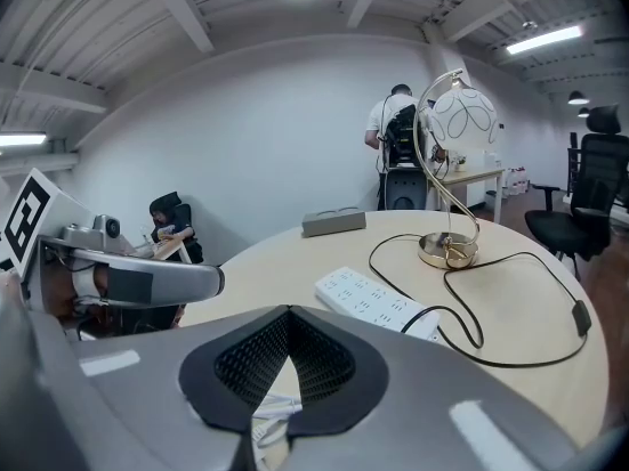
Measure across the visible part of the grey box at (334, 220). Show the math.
Actual span: about 22.8 cm
Edges: (302, 226), (364, 216)
Span in pixels = sqrt((364 - 302)^2 + (226 - 216)^2) = 63 px
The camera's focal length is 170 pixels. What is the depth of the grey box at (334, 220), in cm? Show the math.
Depth = focal length * actual span / span in pixels = 170 * 22.8 / 63 = 61.5 cm
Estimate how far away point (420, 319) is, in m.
0.189
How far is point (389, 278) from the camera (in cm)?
32.7
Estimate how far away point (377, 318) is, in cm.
21.7
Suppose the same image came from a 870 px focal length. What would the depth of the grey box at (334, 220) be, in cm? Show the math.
Depth = focal length * actual span / span in pixels = 870 * 22.8 / 63 = 314.9 cm
